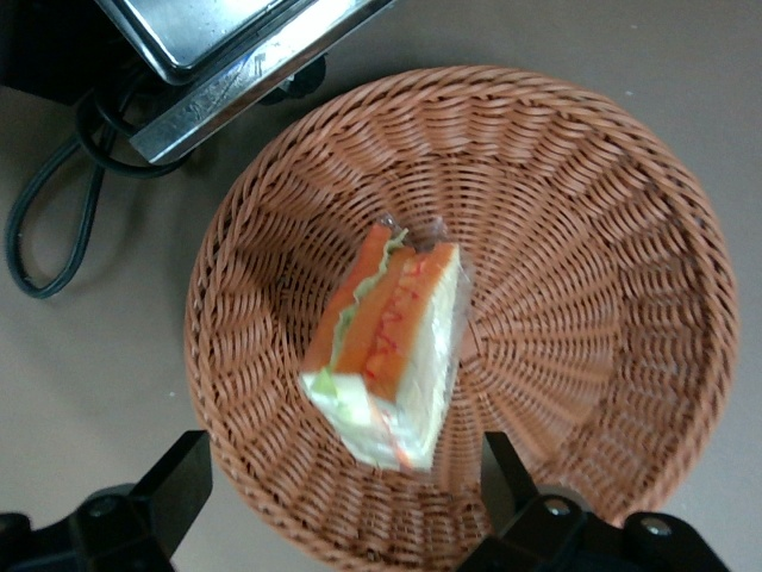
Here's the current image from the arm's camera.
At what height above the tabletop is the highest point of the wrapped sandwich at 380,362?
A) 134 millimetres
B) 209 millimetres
A)

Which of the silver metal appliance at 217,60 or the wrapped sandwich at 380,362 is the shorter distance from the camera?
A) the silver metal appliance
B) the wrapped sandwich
B)

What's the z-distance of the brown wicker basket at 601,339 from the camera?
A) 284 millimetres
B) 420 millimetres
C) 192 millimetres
A)

